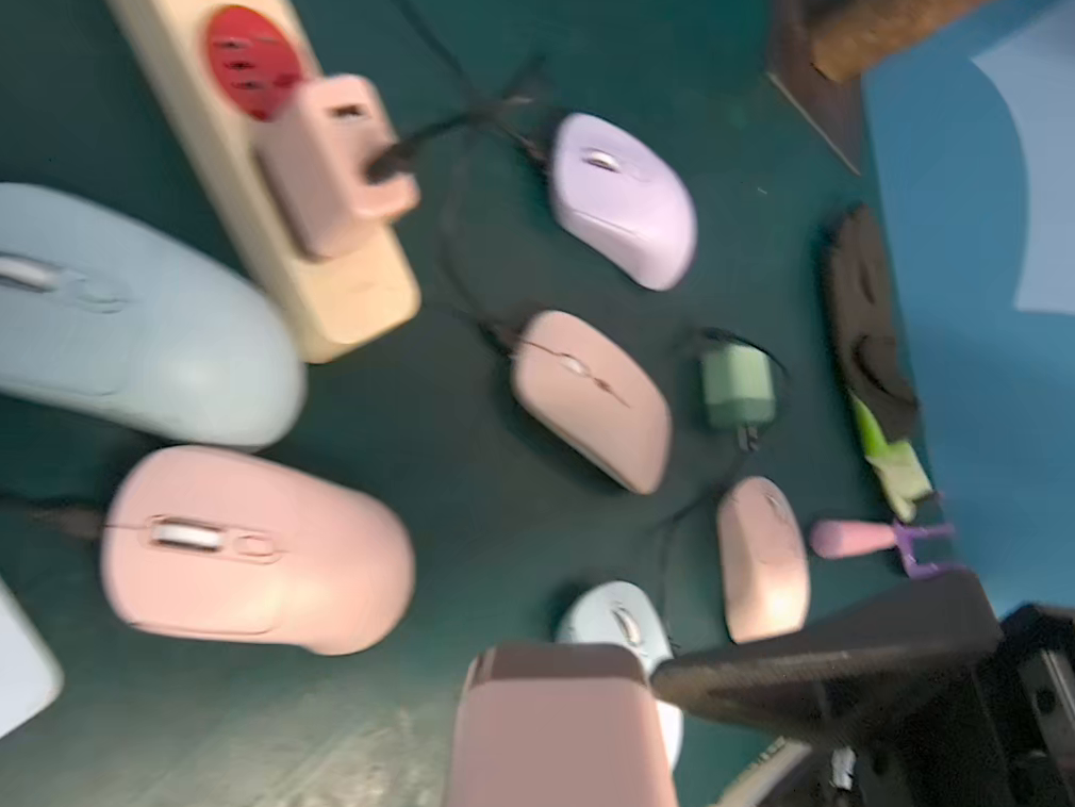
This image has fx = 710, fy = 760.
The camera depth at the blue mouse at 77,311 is 8.1 in.
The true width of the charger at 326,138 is 1.8 in.
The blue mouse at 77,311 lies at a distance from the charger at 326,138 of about 3.4 in.
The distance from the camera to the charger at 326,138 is 8.4 in.
